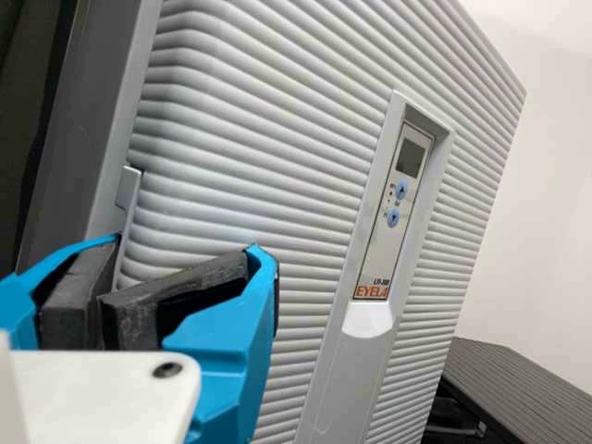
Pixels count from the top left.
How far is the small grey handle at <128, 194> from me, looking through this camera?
Approximately 7 in.
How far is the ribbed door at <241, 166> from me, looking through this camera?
Approximately 8 in.
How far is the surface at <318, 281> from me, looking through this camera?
Approximately 10 in.
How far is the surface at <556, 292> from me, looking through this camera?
Approximately 35 in.
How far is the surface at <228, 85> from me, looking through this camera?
Approximately 7 in.
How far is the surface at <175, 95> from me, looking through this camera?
Approximately 7 in.
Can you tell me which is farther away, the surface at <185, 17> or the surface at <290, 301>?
The surface at <290, 301>.
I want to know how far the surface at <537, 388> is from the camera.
Approximately 19 in.
